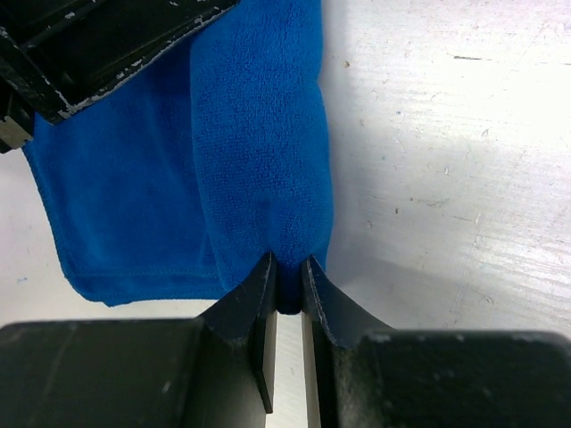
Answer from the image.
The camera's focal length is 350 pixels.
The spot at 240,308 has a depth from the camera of 8.8 centimetres.
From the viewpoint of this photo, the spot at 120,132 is 19.4 centimetres away.
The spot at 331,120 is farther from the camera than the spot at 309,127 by 2.4 centimetres.
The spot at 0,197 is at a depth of 27.8 centimetres.
